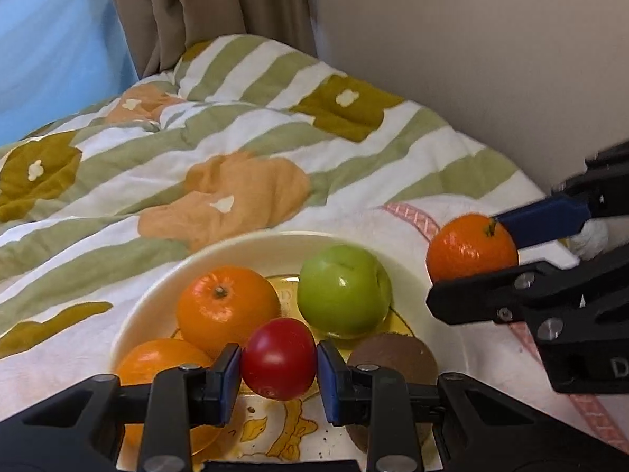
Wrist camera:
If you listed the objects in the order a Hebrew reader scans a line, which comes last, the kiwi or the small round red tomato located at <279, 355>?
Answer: the small round red tomato
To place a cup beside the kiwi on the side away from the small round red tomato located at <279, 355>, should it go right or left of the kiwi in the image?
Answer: right
